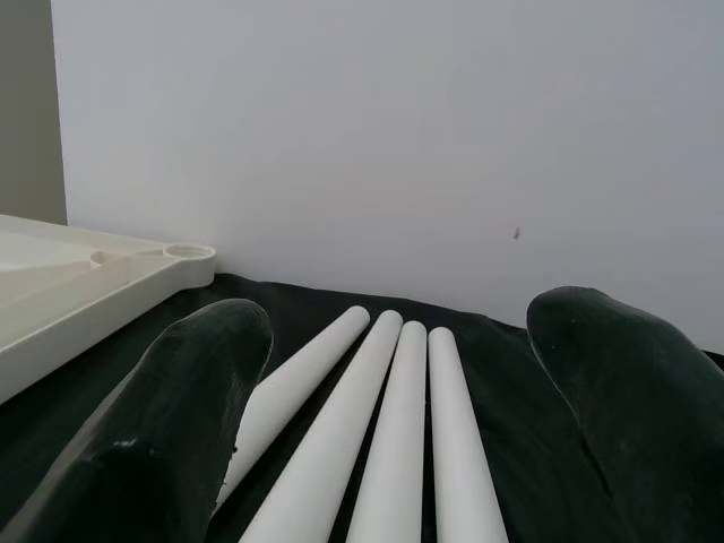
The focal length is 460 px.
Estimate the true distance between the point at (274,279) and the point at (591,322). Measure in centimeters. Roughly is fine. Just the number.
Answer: 46
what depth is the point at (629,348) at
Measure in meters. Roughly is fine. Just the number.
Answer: 0.07
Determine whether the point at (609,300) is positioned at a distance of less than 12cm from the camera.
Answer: yep
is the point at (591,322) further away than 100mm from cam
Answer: nope
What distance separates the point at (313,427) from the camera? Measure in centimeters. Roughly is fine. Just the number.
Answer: 27
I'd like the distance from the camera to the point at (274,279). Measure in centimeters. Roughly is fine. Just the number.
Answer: 52
